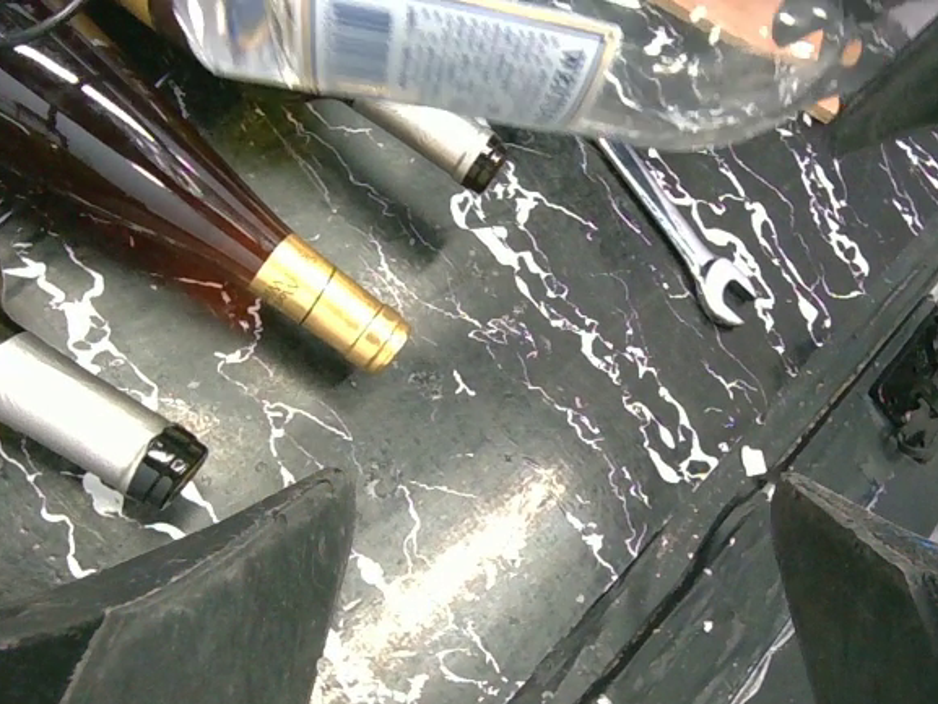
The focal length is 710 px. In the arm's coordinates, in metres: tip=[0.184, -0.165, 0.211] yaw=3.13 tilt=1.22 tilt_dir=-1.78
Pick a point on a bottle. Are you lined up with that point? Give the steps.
Bottle: at (44, 106)
Going straight down, the gripper lands at: (350, 545)
Offset right in the picture ≈ -0.133 m
Offset up in the picture ≈ 0.139 m
Picture right, in the arm's axes = (cos(yaw), sin(yaw)) = (cos(3.13), sin(3.13)) = (-1.000, 0.012)
Picture up, in the arm's axes = (-sin(yaw), cos(yaw)) = (-0.012, -1.000)
Move = offset right · picture right + offset up · picture up = -0.133 · (-1.000, 0.012) + 0.139 · (-0.012, -1.000) = (0.131, -0.141) m
Goal = tip + move = (0.184, -0.165) + (0.131, -0.141) = (0.315, -0.306) m
Length of the move = √(0.131² + (-0.141)²) = 0.192 m
Lined up (within 0.02 m)? 0.192 ≥ 0.02, so no
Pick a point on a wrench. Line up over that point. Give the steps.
Wrench: at (714, 272)
Going straight down, the gripper lands at: (350, 545)
Offset right in the picture ≈ 0.212 m
Offset up in the picture ≈ 0.182 m
Picture right, in the arm's axes = (cos(yaw), sin(yaw)) = (cos(3.13), sin(3.13)) = (-1.000, 0.012)
Picture up, in the arm's axes = (-sin(yaw), cos(yaw)) = (-0.012, -1.000)
Move = offset right · picture right + offset up · picture up = 0.212 · (-1.000, 0.012) + 0.182 · (-0.012, -1.000) = (-0.214, -0.179) m
Goal = tip + move = (0.184, -0.165) + (-0.214, -0.179) = (-0.030, -0.344) m
Length of the move = √((-0.214)² + (-0.179)²) = 0.279 m
Already lined up (within 0.02 m)? 0.279 ≥ 0.02, so no
